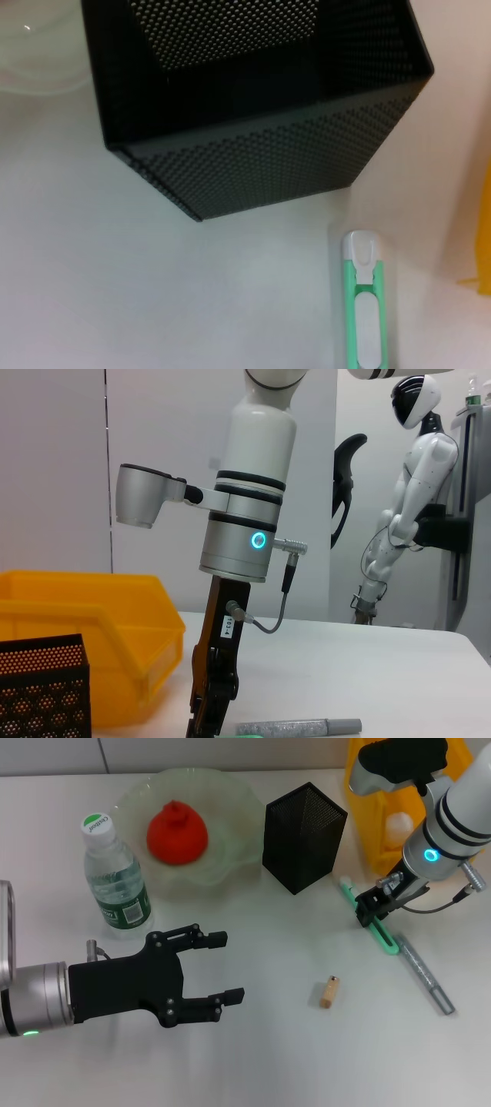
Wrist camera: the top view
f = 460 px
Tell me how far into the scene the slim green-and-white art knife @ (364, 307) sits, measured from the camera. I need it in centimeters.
Close to 19.0 centimeters.

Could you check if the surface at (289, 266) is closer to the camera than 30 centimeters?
Yes.

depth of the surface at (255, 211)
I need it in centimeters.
Looks like 20.7 centimeters.

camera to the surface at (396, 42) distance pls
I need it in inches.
It's 4.5 inches away.

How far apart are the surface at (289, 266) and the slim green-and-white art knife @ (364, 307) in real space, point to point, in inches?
Just about 1.4 inches.

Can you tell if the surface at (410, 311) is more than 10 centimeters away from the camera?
Yes.

